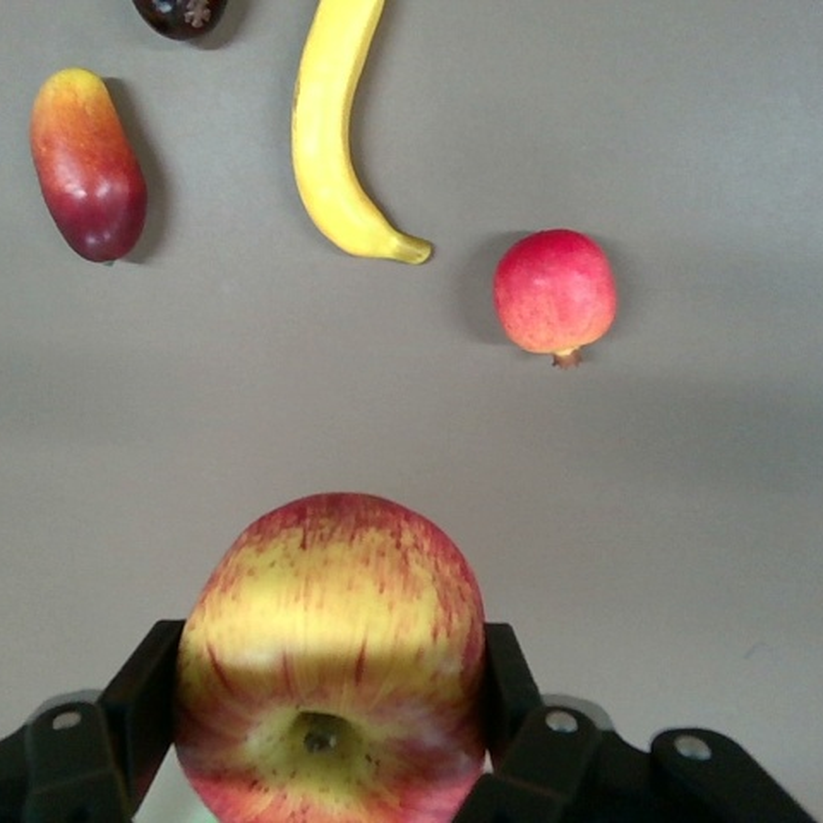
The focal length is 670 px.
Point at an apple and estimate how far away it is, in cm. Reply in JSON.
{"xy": [328, 686], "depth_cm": 12.2}
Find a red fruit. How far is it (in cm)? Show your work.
Location: (552, 282)
Edges: (527, 350), (582, 234)
Apparent size = √((582 - 527)² + (350 - 234)²) = 128 px
Physical size ≈ 7.6 cm
Depth = focal length · physical size / apparent size = 670 · 7.6 / 128 = 39.8 cm
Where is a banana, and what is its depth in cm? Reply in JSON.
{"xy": [340, 206], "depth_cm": 42.7}
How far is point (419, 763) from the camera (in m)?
0.128
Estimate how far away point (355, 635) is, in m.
0.124
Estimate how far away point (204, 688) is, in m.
0.129
